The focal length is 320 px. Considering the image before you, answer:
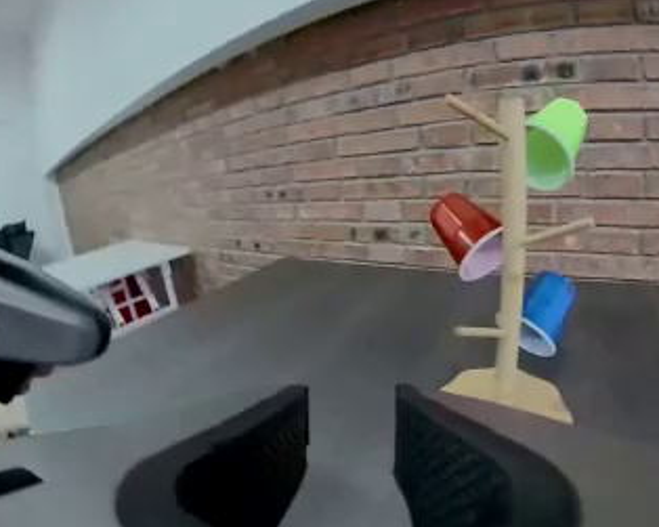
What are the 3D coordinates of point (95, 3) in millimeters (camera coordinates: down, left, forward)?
(-1384, 1333, 1207)

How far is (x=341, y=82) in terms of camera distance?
2.527ft

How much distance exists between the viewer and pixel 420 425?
0.085m

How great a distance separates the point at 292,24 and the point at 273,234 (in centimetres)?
67.2

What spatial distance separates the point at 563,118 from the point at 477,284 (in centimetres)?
49.6

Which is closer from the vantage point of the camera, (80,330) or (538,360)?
(80,330)

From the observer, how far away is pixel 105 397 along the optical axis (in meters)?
0.470

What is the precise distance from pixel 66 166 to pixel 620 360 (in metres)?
3.957

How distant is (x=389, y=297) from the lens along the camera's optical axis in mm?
698

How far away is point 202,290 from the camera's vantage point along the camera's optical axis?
1.545 meters

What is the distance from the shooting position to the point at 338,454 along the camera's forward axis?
0.339 meters

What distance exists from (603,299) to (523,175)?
0.480 m

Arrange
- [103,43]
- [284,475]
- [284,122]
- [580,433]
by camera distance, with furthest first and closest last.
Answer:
1. [103,43]
2. [284,122]
3. [580,433]
4. [284,475]

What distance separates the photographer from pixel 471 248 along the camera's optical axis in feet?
0.911

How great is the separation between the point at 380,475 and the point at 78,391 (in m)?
0.537

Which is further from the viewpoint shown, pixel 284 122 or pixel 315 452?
pixel 284 122

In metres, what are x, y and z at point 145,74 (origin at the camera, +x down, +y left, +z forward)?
(-0.748, 0.765, 1.073)

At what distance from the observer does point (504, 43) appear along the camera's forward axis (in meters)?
0.520

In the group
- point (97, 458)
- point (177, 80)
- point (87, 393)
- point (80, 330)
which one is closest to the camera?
point (80, 330)

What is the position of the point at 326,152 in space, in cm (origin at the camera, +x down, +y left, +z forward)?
(-31.8, 1.1, 87.3)

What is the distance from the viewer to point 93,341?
139mm

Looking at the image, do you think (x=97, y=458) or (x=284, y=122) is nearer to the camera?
(x=97, y=458)

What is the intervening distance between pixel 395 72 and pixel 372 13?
174 mm
